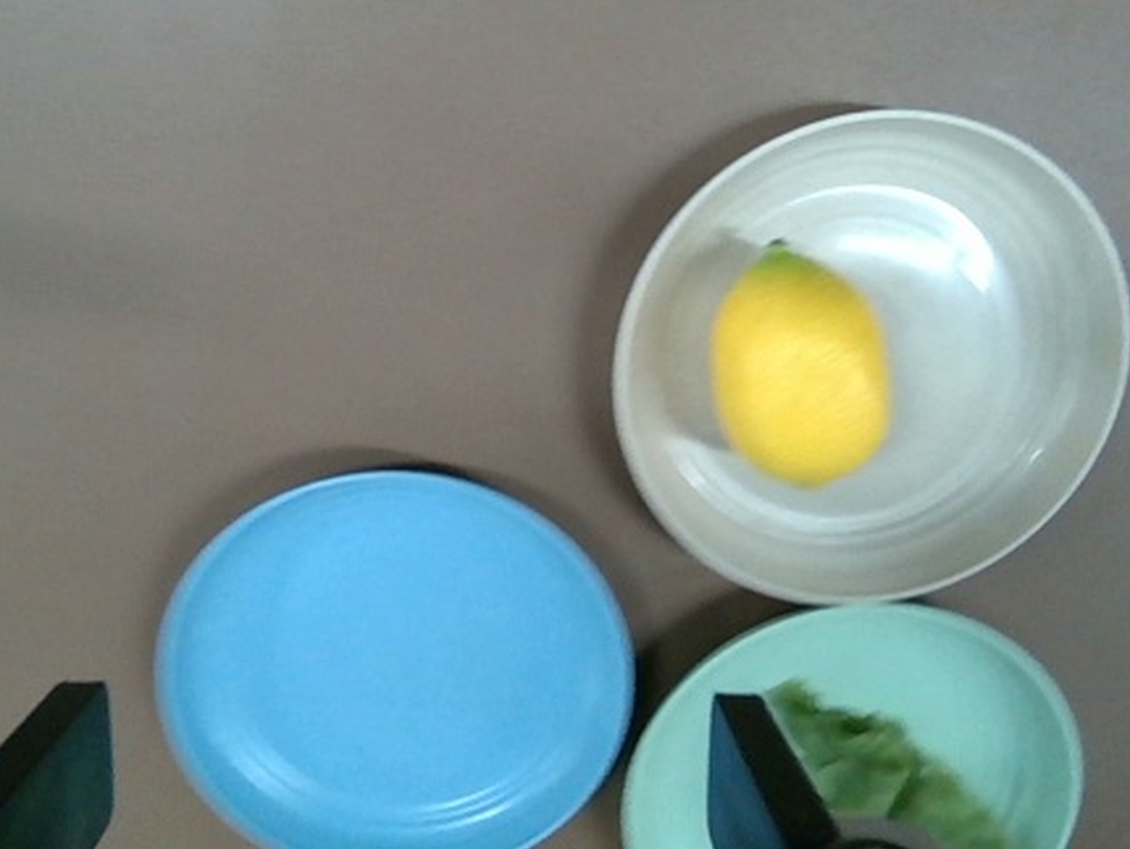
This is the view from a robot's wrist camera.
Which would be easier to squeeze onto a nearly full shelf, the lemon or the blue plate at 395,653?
The lemon

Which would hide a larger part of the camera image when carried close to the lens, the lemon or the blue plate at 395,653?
The blue plate

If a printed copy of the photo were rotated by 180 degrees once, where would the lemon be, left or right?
Left

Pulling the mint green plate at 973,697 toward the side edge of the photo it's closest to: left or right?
Right

